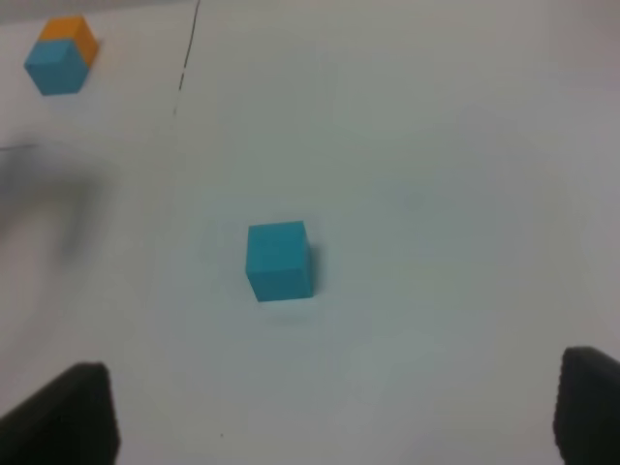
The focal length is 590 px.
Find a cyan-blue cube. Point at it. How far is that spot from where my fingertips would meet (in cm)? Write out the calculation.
Where the fingertips would meet: pixel (324, 380), depth ≈ 12.0 cm
Cyan-blue cube: pixel (279, 260), depth ≈ 39.2 cm
Forward = object depth - fingertip depth = 39.2 - 12.0 = 27.2 cm
Right of the fingertips ≈ -2.4 cm
Down from the fingertips ≈ -1.2 cm
Total distance = √(forward² + right² + down²) = √(27.2² + (-2.4)² + (-1.2)²) = 27.3 cm
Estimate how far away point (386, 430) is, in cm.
35.0
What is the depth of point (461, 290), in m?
0.406
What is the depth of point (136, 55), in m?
0.625
